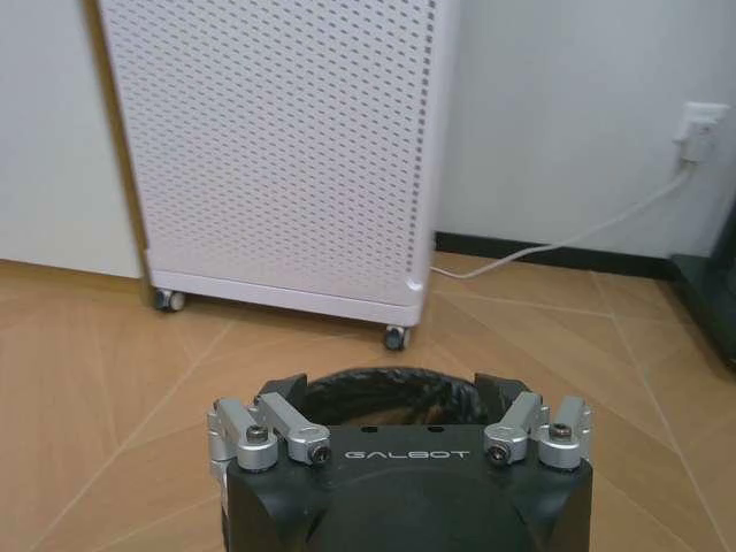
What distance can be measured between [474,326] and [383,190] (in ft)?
1.28

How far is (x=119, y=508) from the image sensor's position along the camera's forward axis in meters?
0.56

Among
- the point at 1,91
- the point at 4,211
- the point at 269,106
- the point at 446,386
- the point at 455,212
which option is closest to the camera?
the point at 446,386

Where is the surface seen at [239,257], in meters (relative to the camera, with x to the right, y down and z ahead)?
(-0.247, -0.048, 0.857)

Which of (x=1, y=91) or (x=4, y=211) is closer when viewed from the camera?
(x=1, y=91)

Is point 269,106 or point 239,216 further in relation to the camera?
point 239,216

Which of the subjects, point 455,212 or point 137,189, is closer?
point 137,189

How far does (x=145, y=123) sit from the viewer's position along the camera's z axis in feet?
2.54

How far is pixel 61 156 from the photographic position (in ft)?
2.71

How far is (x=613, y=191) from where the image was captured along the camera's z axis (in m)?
1.12

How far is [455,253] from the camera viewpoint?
127.6 centimetres

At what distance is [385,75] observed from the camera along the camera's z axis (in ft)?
2.17

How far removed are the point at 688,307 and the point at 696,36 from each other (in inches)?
23.49

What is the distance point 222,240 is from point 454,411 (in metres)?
0.61

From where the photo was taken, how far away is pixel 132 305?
97.1cm

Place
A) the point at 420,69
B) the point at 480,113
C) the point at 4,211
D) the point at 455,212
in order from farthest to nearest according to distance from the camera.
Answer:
1. the point at 455,212
2. the point at 480,113
3. the point at 4,211
4. the point at 420,69

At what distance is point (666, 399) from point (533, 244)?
1.791ft

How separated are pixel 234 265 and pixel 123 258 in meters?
0.24

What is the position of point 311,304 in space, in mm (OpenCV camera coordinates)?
(-113, 41, 868)

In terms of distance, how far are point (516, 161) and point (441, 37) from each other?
0.58 m

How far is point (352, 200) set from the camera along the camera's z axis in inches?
29.85

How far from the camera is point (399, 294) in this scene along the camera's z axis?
2.691 feet

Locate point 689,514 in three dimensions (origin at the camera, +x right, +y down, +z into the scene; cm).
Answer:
(41.7, 30.4, 58.8)
